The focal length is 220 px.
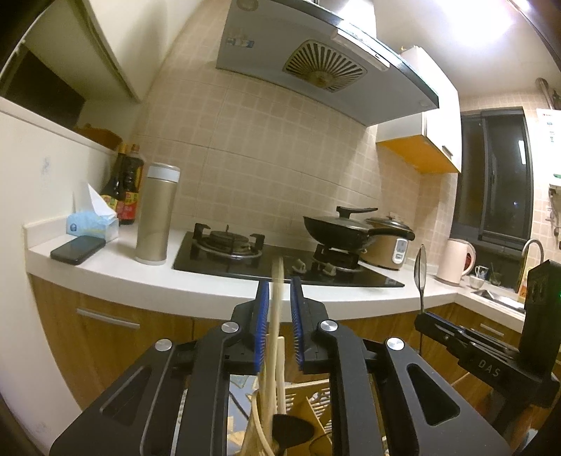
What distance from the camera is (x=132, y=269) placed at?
324 millimetres

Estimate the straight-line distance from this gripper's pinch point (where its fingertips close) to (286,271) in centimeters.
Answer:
43.5

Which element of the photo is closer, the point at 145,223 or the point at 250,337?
the point at 250,337

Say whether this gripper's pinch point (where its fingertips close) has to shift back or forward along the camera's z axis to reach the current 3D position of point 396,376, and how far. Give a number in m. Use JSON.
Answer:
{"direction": "back", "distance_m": 0.081}

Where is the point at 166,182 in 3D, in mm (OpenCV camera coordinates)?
(-222, -99, 371)

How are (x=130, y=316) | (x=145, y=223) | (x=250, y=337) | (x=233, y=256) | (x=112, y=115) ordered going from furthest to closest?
(x=112, y=115) > (x=233, y=256) > (x=145, y=223) > (x=130, y=316) > (x=250, y=337)

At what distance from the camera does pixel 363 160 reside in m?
1.11

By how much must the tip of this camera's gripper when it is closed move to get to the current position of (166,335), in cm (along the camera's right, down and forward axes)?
(-21.3, 15.7, 20.0)

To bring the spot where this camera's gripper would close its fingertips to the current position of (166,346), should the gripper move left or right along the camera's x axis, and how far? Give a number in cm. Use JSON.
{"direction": "left", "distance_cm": 4.1}

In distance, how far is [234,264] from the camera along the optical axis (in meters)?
0.52

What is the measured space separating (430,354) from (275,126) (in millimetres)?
1349

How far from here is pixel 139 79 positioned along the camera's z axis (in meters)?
0.53

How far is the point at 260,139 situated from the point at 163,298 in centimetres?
79.7

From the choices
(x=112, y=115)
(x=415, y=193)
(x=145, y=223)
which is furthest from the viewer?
(x=415, y=193)

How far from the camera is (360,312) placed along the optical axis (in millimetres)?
473

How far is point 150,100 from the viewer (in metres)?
0.69

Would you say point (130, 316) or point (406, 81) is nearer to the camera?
point (130, 316)

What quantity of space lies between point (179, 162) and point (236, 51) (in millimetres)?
534

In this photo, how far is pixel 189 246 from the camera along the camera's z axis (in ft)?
1.87

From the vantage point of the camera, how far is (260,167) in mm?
924

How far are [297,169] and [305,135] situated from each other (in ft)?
0.60

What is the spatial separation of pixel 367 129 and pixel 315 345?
1.31 m

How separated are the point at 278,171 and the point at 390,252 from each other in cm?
65.7

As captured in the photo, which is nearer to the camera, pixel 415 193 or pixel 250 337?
pixel 250 337

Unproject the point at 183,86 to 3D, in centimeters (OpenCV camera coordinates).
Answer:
(-43.3, -65.2, 72.6)

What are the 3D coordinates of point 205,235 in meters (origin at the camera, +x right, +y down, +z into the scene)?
(-0.238, 0.007, 0.659)

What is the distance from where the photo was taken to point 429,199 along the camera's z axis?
1.25 meters
